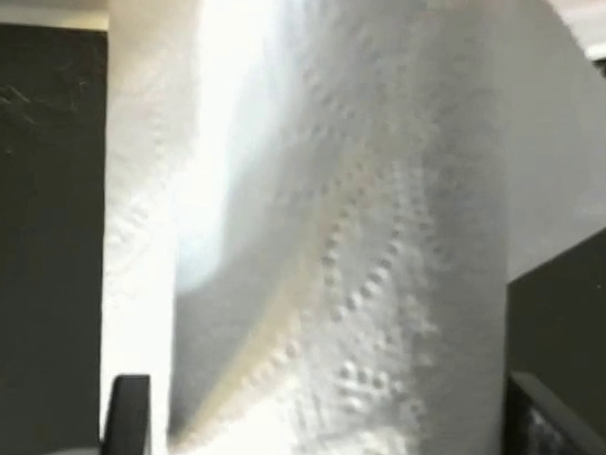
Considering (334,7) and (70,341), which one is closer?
(334,7)

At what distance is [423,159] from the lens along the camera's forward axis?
13.5cm

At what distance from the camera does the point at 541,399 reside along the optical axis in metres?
0.159

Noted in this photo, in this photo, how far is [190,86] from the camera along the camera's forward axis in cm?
15.0

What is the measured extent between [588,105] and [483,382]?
0.057 metres

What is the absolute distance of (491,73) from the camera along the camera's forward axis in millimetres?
143

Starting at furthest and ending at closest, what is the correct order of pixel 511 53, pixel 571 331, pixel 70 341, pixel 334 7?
pixel 571 331, pixel 70 341, pixel 511 53, pixel 334 7

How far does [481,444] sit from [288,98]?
2.76 inches

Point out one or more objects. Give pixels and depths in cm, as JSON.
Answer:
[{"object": "tissue roll", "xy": [366, 222], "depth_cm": 13.3}]

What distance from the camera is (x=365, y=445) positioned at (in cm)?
13.8

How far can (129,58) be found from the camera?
0.170m

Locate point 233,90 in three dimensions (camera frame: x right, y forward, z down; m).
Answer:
(-0.012, 0.138, -0.023)

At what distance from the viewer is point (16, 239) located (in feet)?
0.868

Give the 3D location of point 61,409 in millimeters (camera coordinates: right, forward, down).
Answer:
(-85, 279, 64)

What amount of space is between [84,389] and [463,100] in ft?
0.632

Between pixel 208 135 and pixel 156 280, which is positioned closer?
pixel 208 135

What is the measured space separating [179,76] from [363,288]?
0.176 ft

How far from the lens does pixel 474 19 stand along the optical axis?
0.138 m
